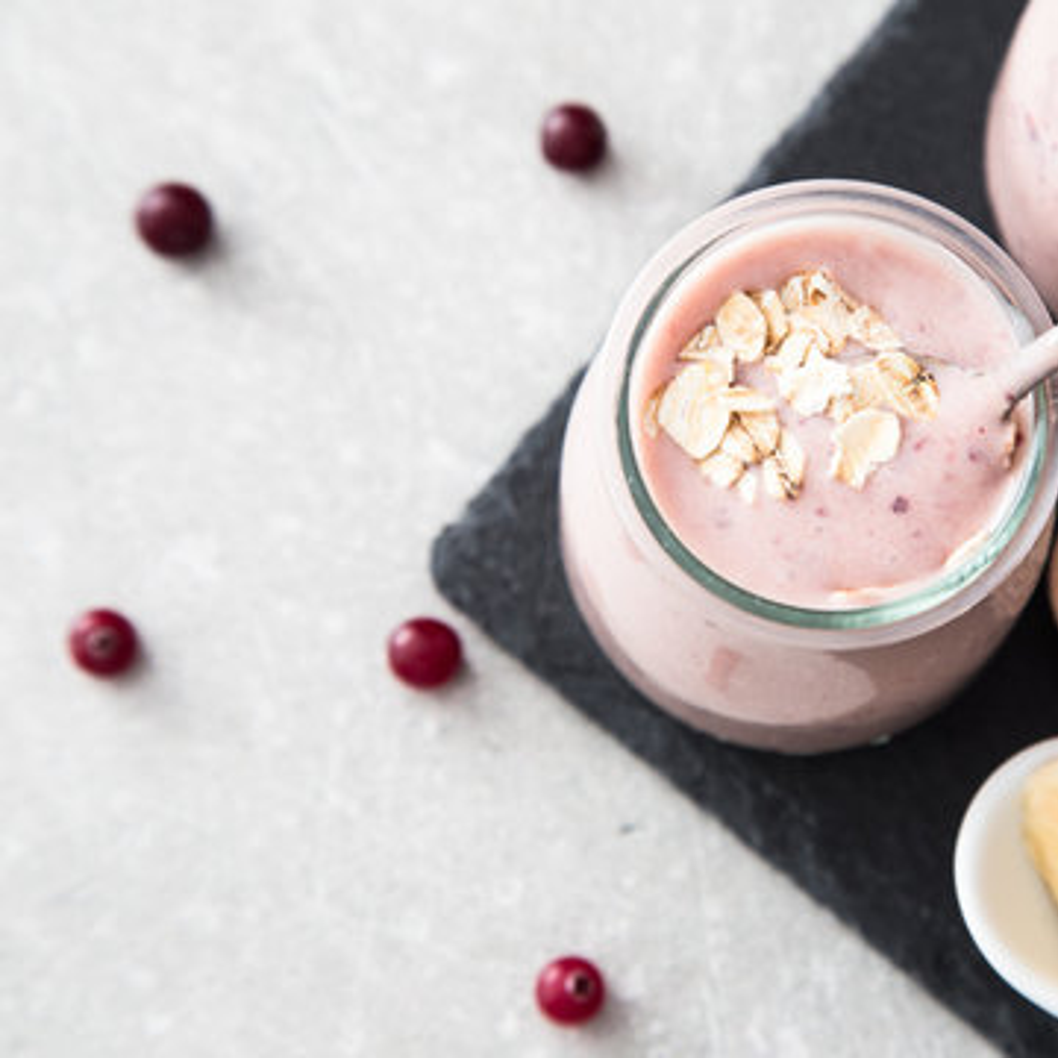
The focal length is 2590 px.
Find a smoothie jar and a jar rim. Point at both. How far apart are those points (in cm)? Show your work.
Smoothie jar: at (803, 630), depth ≈ 35.5 cm
Jar rim: at (909, 221), depth ≈ 37.7 cm
Gap across the image ≈ 6.1 cm
Depth gap = 37.7 - 35.5 = 2.2 cm
Total distance = √(gap across the image² + depth gap²) = √(6.1² + 2.2²) = 6.5 cm
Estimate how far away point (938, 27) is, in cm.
46.6
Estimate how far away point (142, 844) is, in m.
0.47
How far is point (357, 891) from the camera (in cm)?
46.1
